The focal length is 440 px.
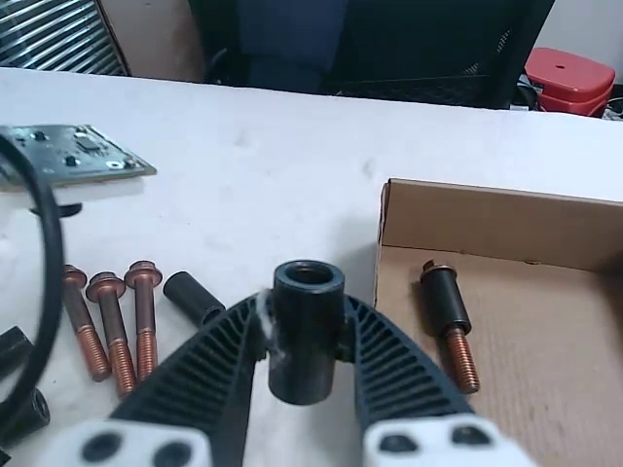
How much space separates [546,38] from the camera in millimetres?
1746

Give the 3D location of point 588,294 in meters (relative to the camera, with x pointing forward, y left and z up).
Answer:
(0.308, -0.188, -0.042)

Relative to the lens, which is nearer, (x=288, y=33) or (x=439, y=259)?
(x=439, y=259)

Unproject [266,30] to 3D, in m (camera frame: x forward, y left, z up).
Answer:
(0.608, 0.074, 0.281)

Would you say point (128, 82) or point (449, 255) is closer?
point (449, 255)

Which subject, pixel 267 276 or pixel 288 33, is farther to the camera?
pixel 288 33

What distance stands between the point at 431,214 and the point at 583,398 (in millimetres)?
141

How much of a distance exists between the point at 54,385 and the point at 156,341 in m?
0.055

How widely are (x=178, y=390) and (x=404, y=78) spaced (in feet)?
2.534

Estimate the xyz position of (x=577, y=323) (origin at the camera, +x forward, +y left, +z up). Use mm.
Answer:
(291, -170, -59)

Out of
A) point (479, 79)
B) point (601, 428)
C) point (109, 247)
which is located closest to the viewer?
point (601, 428)

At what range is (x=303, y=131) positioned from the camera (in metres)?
0.465

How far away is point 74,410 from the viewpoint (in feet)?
0.749

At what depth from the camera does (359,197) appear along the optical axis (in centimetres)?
39.0

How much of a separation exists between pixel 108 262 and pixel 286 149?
200mm

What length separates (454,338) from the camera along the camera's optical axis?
0.865 ft

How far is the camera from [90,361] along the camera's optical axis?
0.239 metres

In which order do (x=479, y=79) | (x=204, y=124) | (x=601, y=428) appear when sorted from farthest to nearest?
1. (x=479, y=79)
2. (x=204, y=124)
3. (x=601, y=428)

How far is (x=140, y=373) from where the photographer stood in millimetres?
234

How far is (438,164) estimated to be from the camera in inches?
17.29

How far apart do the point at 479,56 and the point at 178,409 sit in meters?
0.822

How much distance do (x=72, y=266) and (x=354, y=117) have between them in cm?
32.4

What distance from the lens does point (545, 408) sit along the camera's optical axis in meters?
0.248
